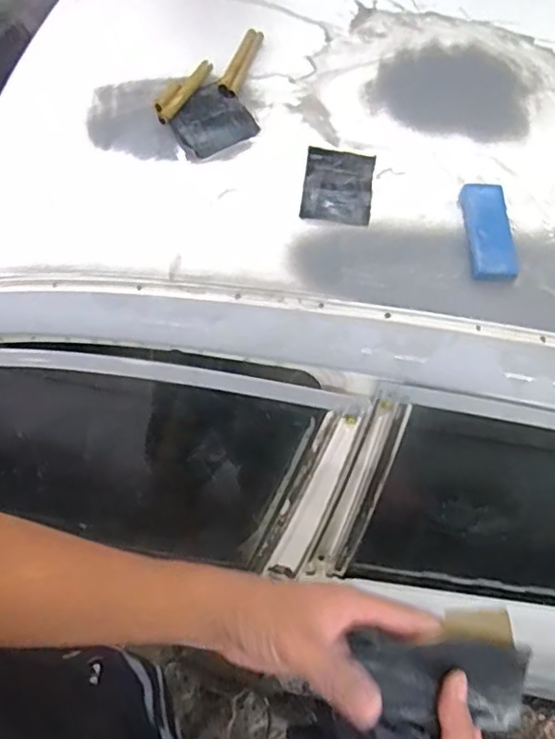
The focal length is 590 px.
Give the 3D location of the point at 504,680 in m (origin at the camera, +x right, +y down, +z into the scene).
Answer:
(0.146, 0.200, 0.373)

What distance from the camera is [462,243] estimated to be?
2.449 feet

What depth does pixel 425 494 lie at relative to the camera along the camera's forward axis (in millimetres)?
1284

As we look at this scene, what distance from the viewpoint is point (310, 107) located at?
0.84 metres

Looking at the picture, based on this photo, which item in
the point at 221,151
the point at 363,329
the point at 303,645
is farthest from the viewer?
the point at 221,151

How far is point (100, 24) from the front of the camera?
0.94 meters

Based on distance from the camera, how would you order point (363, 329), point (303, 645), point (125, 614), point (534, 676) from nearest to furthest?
point (303, 645)
point (125, 614)
point (363, 329)
point (534, 676)

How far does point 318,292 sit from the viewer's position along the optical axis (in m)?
0.74

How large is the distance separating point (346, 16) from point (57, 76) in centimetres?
46.4

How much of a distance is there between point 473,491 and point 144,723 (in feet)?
3.13

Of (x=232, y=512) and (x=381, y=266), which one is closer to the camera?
(x=381, y=266)

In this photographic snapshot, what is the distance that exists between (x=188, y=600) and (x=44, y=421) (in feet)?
1.94

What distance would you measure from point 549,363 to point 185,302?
458 millimetres

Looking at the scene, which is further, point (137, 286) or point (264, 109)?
point (264, 109)

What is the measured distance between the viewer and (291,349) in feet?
2.39

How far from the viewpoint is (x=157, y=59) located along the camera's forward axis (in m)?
0.90

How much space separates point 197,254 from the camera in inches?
30.02

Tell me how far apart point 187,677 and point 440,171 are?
3.460 feet

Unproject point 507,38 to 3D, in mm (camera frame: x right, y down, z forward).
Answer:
(368, -530, 908)

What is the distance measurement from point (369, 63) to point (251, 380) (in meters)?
0.54

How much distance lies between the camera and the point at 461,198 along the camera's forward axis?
763 millimetres

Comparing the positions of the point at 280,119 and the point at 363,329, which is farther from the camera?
the point at 280,119

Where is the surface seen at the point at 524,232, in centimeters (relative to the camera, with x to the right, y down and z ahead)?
(32.6, -18.0, 75.1)
